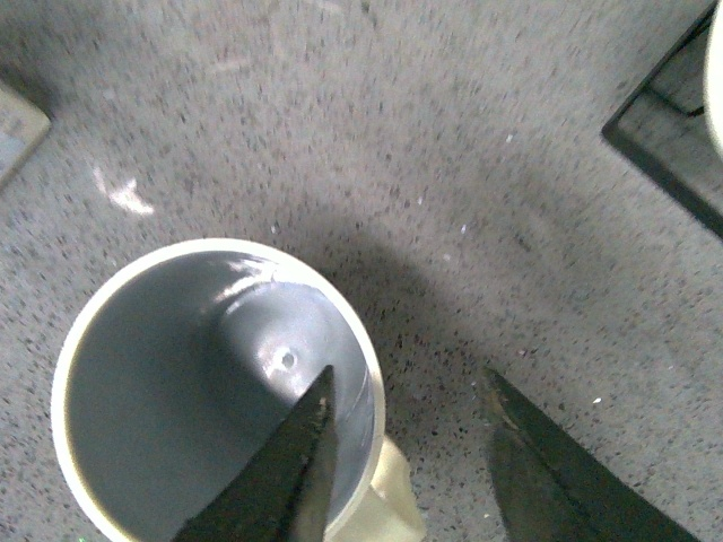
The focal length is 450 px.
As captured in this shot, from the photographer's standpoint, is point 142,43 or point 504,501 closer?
point 504,501

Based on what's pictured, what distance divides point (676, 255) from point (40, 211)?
30.2cm

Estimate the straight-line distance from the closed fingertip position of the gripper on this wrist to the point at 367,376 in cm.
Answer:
1.4

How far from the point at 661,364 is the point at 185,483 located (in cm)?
20.4

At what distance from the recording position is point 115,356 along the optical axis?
123mm

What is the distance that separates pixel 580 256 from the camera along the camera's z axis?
21.0 centimetres

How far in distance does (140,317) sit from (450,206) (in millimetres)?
142

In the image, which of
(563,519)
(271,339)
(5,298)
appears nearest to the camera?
(563,519)

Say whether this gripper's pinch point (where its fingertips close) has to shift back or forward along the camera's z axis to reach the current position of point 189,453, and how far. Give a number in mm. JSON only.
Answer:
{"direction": "forward", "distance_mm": 41}

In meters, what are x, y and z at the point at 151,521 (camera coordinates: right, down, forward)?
(-0.054, 0.063, 0.114)

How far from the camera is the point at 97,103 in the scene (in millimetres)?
218

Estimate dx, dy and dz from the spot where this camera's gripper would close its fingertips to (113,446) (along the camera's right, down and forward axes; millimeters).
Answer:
(-75, 23, 19)

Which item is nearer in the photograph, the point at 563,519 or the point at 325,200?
the point at 563,519

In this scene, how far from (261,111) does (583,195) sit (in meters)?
0.160

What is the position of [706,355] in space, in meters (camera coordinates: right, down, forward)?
(0.159, 0.036, 0.205)

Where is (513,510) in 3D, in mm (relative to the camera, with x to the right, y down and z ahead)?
(28, 43, 82)

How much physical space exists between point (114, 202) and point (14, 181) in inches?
1.98

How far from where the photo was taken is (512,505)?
82 mm

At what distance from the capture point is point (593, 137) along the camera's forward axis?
0.709ft

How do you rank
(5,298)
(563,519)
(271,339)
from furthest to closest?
(5,298), (271,339), (563,519)

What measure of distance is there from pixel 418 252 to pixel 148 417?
0.130 m

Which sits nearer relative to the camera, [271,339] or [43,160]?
[271,339]

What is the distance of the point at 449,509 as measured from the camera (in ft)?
0.649

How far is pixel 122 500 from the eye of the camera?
0.370ft

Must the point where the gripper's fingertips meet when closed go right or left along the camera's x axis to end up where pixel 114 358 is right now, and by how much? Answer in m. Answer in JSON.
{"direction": "left", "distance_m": 0.076}

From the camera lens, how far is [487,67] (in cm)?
22.0

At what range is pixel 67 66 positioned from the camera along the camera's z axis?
21.9 centimetres
